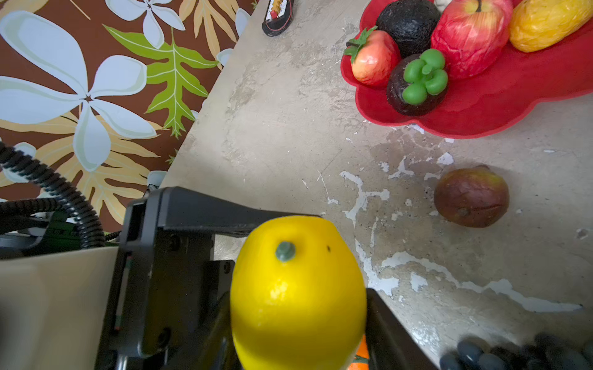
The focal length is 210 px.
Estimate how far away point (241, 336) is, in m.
0.074
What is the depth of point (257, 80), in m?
0.470
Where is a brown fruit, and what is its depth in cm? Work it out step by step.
Location: (471, 196)
Endpoints: (466, 168), (477, 227)
Size in pixels = √((477 - 466)² + (227 - 168)²) = 60 px
Actual size ≈ 4.9 cm
Distance from the camera = focal length × actual size / size in pixels = 210 × 4.9 / 60 = 17.1 cm
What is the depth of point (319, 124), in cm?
34.2
